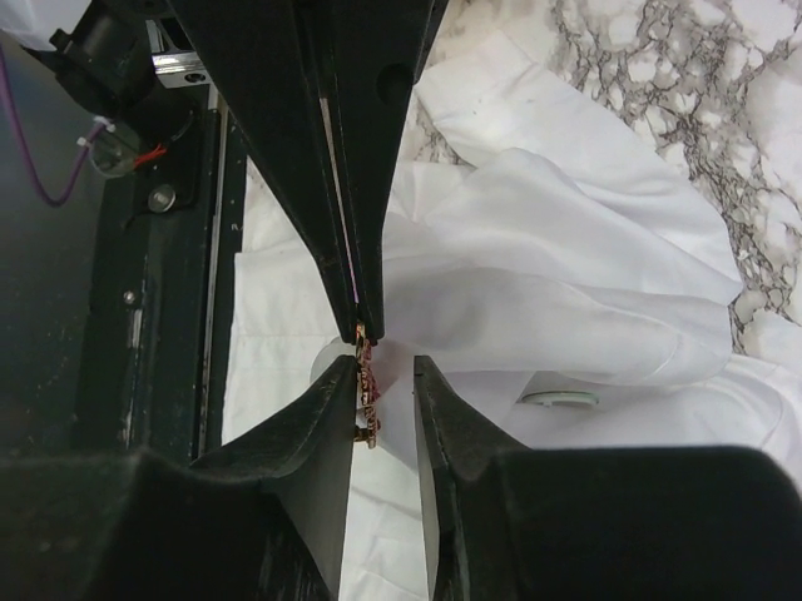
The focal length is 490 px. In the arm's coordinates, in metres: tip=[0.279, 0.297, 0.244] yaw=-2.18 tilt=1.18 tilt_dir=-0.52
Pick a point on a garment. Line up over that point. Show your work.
Garment: at (592, 241)
Spot straight below the gripper: (395, 375)
Error right in the image ≈ 0.099 m
Error up in the image ≈ 0.115 m
Image right, in the arm's axes = (cos(yaw), sin(yaw)) = (cos(-2.18), sin(-2.18)) = (-0.572, -0.820)
Image up, in the arm's axes = (-sin(yaw), cos(yaw)) = (0.820, -0.572)
Move = error right × image right + error up × image up = 0.099 × (-0.572, -0.820) + 0.115 × (0.820, -0.572) = (0.038, -0.147) m
Goal = tip + move = (0.279, 0.297) + (0.038, -0.147) = (0.317, 0.150) m
Distance to move = √(0.038² + (-0.147)²) = 0.152 m
Lined up before moving (within 0.02 m)? 0.152 ≥ 0.02, so no
